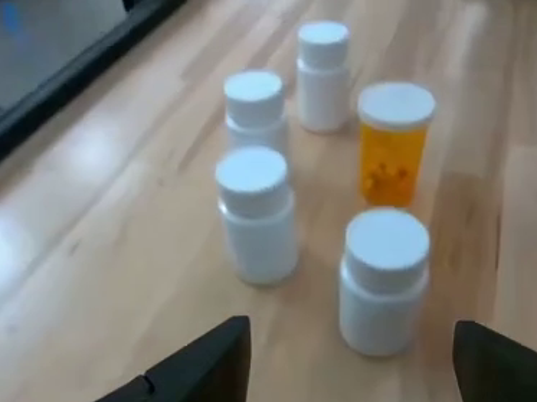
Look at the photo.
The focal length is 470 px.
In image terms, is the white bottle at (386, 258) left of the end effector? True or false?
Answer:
false
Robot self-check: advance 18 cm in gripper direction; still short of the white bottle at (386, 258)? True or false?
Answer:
false
